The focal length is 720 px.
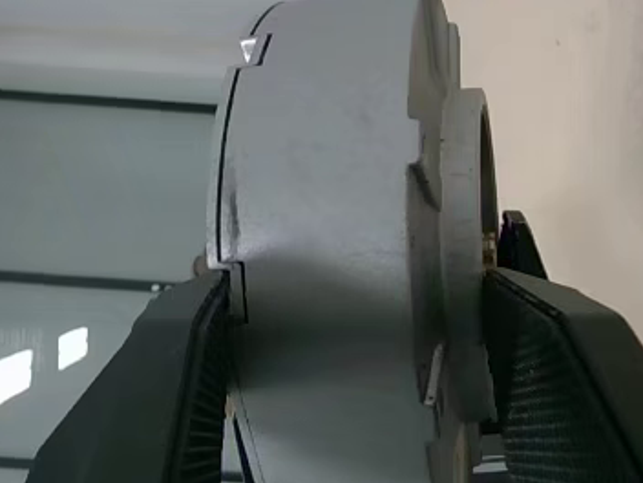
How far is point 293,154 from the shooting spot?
0.095 metres

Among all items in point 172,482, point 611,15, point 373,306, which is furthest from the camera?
point 611,15

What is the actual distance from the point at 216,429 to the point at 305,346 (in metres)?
0.018

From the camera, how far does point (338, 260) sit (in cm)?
9.0

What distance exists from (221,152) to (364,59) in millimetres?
23

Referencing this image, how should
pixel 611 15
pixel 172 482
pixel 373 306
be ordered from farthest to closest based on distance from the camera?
1. pixel 611 15
2. pixel 373 306
3. pixel 172 482

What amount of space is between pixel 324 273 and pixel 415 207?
14 mm

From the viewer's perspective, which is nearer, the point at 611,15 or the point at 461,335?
the point at 461,335

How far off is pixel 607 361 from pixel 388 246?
0.027 metres

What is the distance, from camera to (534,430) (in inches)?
3.22

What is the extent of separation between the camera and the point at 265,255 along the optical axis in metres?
0.093

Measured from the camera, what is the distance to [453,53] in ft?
0.391

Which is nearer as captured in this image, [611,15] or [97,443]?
[97,443]

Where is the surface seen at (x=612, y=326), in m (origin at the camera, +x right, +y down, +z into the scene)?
(0.030, 0.009, 0.078)

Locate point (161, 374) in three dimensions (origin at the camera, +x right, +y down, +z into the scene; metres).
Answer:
(-0.016, 0.013, 0.071)

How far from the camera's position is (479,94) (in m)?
0.113

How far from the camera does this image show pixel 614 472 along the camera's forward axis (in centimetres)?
6.7

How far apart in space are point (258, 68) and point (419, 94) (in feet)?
0.075

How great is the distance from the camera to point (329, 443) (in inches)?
3.85

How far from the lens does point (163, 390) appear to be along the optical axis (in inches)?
2.74

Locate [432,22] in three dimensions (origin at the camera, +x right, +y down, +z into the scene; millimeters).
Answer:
(17, -33, 108)

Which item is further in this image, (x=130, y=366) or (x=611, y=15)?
(x=611, y=15)
